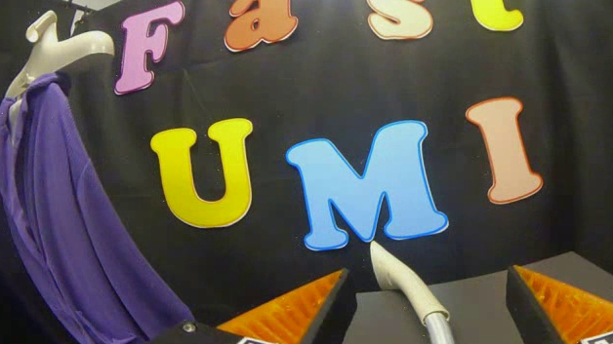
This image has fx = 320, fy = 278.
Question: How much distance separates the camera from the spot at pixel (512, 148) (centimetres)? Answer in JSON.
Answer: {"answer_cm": 67.5}

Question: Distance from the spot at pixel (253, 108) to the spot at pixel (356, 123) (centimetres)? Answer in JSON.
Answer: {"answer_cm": 27.2}

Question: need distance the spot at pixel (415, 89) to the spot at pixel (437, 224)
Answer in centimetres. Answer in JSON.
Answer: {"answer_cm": 38.7}

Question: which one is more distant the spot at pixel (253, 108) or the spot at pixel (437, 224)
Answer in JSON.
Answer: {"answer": "spot at pixel (253, 108)"}

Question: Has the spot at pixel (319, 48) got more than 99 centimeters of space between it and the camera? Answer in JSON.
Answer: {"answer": false}

